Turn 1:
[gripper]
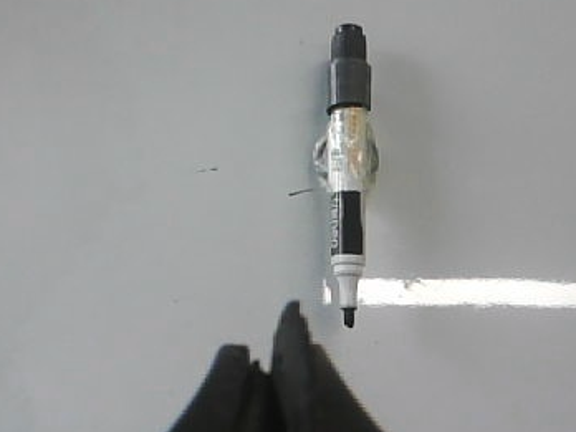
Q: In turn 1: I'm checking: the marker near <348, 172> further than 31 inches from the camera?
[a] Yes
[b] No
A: b
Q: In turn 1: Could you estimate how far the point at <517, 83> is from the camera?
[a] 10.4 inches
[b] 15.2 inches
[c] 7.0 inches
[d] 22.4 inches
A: b
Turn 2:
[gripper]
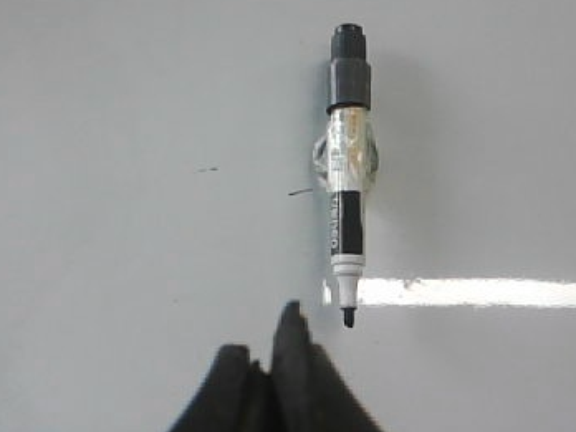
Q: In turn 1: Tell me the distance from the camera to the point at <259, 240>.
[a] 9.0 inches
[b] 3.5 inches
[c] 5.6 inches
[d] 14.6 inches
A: d
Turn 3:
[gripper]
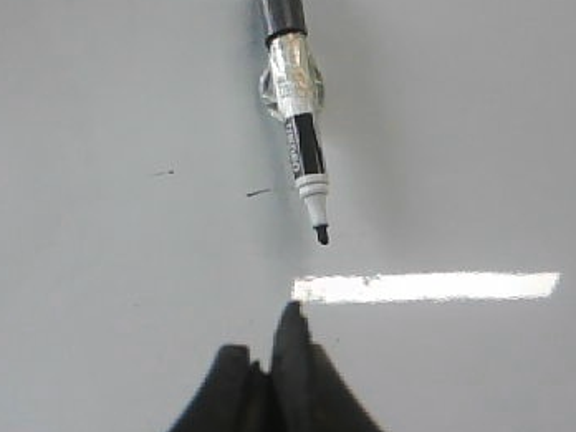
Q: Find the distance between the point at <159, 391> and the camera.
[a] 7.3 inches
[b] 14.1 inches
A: b
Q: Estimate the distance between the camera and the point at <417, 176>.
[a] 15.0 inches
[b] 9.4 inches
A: a
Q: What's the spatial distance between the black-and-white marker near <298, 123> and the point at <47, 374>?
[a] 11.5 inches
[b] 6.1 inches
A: b
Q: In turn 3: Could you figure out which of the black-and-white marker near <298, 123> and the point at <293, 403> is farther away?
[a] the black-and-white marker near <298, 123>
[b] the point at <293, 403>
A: a
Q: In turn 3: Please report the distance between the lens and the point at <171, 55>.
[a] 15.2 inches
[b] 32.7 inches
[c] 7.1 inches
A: a
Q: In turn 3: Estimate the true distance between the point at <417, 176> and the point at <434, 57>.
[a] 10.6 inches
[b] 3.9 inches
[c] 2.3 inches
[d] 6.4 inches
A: c
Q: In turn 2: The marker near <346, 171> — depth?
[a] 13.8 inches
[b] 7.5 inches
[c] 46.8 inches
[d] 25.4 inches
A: a
